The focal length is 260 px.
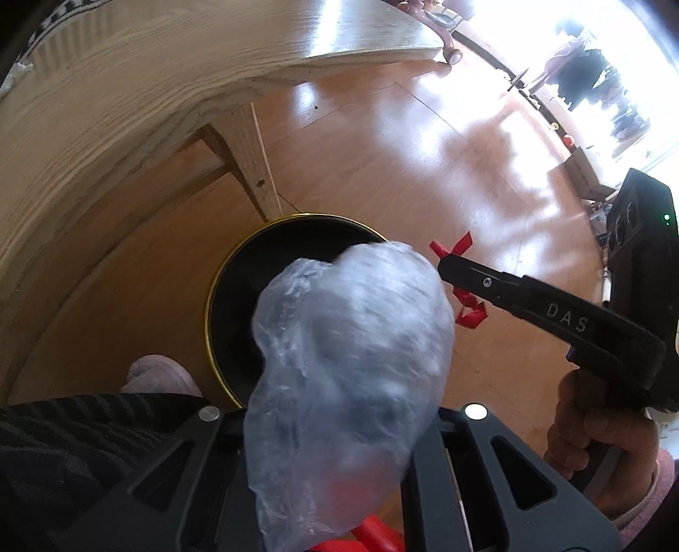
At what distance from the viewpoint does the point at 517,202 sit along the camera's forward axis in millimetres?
944

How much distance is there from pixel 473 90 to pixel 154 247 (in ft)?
6.32

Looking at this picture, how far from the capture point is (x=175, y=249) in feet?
1.59

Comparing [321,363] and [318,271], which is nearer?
[321,363]

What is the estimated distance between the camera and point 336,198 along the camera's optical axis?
0.64 m

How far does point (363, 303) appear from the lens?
0.265ft

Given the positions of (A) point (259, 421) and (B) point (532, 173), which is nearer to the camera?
(A) point (259, 421)

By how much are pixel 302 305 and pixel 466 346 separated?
657 mm

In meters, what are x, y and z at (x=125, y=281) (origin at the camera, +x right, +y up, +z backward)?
(-0.465, -0.012, -0.426)

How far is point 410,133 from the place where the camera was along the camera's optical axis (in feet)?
2.72

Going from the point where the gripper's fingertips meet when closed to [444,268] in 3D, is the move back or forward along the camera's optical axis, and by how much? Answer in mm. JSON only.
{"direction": "forward", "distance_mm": 43}

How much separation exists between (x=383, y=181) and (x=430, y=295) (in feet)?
2.24

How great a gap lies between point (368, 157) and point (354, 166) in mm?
70

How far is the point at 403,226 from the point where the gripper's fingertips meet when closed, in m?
0.60

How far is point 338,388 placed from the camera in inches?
2.66

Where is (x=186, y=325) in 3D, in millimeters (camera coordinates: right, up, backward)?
(-311, -101, -455)

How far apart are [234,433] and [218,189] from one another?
0.61m

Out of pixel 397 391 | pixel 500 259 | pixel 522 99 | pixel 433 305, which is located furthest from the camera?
pixel 522 99

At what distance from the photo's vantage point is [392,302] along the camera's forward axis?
8.2cm

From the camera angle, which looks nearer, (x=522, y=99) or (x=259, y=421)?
(x=259, y=421)

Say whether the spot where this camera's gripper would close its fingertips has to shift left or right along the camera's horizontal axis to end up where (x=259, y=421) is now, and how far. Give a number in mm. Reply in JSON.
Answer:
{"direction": "left", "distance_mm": 24}

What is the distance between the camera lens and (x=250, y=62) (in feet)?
0.30

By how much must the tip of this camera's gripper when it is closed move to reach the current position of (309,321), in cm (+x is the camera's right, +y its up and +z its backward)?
(-1.0, 2.0, 4.9)

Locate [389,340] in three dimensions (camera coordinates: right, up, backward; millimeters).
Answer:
(15, -19, -75)

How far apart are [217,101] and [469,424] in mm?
153

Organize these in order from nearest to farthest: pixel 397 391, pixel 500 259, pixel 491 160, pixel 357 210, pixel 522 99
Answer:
pixel 397 391 → pixel 357 210 → pixel 500 259 → pixel 491 160 → pixel 522 99

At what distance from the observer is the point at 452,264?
0.568ft
